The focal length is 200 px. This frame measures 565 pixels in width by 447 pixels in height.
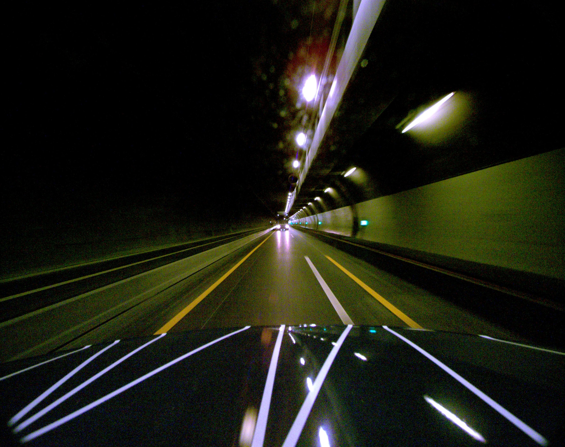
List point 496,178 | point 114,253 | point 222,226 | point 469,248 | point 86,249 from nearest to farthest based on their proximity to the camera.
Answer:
point 496,178
point 469,248
point 86,249
point 114,253
point 222,226

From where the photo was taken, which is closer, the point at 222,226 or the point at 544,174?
the point at 544,174

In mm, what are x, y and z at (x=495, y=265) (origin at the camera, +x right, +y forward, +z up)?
(6317, 5914, -1183)

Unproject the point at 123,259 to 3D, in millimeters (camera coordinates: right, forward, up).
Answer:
(-8506, 10516, -1790)

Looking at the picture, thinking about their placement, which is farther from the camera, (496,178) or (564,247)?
(496,178)

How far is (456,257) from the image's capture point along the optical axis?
23.9 ft

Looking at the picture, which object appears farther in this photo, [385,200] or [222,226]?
[222,226]

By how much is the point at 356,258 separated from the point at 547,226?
5524 mm

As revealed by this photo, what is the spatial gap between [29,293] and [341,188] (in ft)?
59.9

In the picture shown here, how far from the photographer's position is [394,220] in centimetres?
1166

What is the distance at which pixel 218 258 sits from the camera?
28.3ft

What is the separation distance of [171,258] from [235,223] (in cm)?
3206

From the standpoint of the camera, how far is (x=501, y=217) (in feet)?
19.4

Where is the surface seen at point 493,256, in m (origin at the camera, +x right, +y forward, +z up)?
(6.39, 6.03, -0.94)

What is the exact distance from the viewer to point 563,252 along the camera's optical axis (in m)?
4.58

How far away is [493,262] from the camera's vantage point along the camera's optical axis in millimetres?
6018

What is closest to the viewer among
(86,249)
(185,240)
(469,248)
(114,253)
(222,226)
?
(469,248)

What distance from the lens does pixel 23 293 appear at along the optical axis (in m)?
5.38

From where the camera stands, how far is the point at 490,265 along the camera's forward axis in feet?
19.8

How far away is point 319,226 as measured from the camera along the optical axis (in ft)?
120

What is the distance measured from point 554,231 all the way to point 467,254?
2332 mm

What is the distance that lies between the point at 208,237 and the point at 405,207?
69.4 feet

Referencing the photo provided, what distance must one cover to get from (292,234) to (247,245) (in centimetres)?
1275
